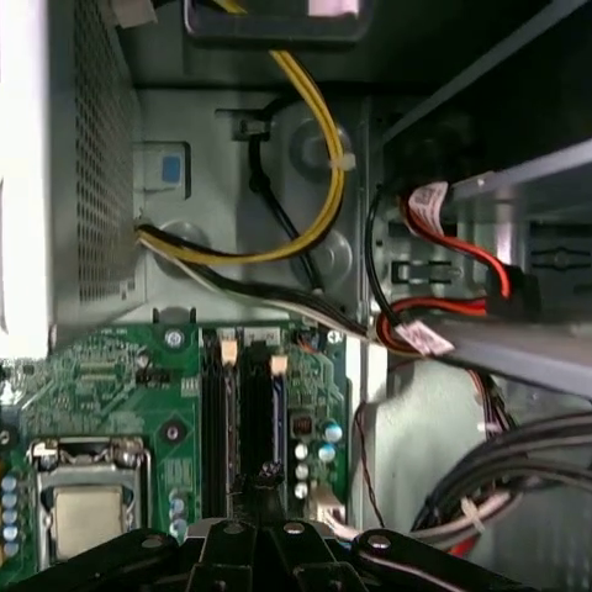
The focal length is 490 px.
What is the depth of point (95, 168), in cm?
11.8
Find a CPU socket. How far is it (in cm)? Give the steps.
Location: (93, 480)
Edges: (36, 504), (147, 495)
Size in pixels = sqrt((147 - 36)^2 + (504 - 495)^2) = 111 px
Actual size: about 4.9 cm
Distance from the camera = focal length * actual size / size in pixels = 490 * 4.9 / 111 = 21.6 cm
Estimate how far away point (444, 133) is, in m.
0.174
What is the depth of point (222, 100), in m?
0.229
